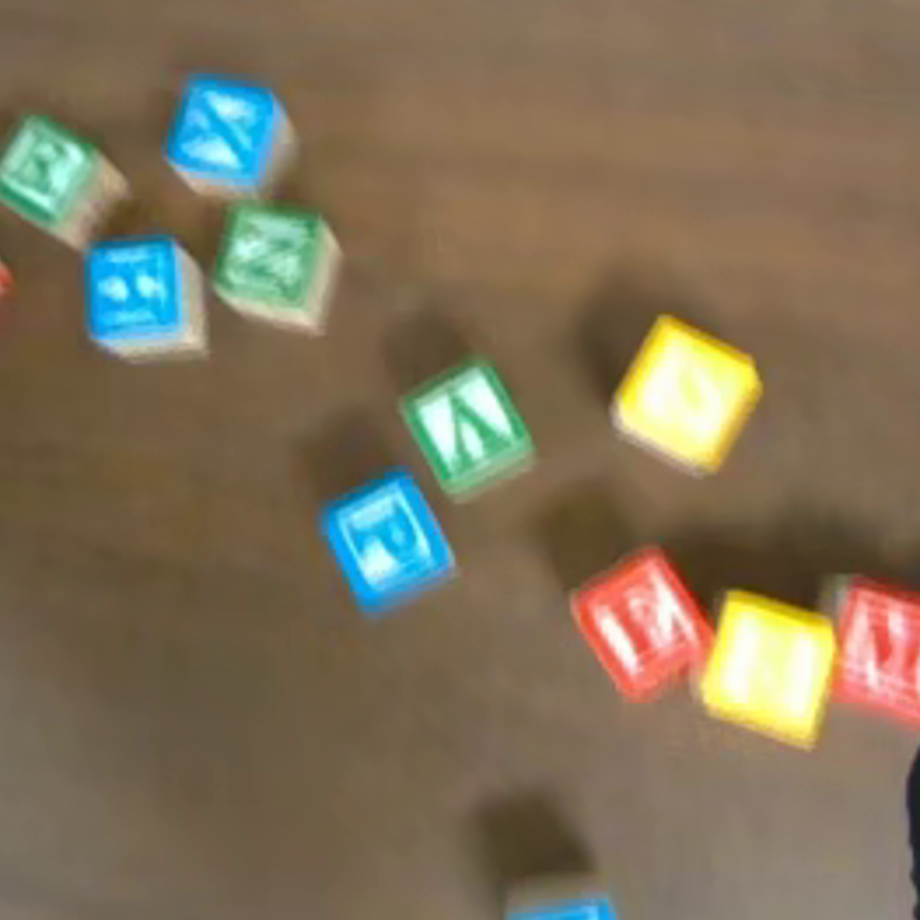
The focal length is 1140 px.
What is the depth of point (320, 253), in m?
0.365
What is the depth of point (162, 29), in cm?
41.0
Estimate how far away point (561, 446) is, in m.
0.366
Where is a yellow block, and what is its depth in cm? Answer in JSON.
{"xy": [767, 676], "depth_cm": 31.8}
